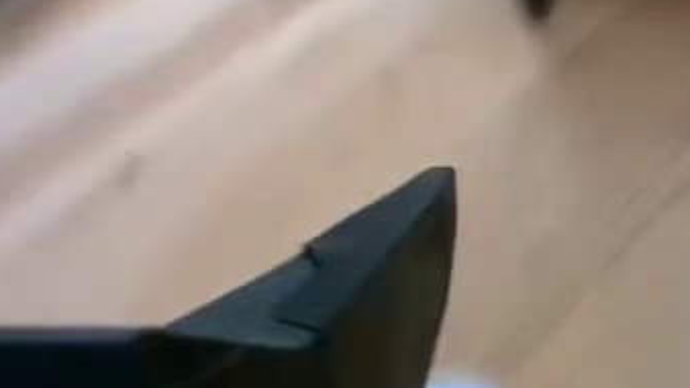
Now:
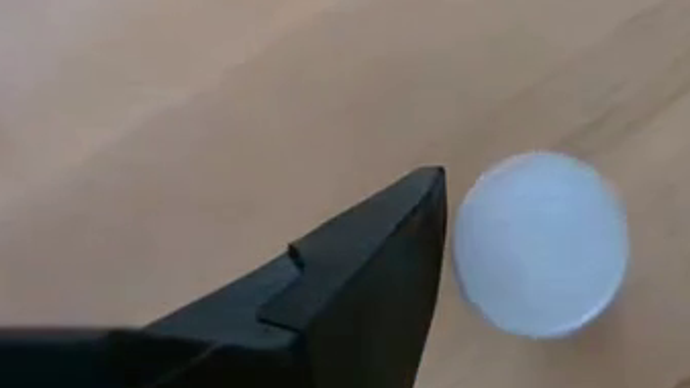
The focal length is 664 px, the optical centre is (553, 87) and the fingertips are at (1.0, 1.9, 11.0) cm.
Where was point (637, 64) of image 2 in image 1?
[539, 282]
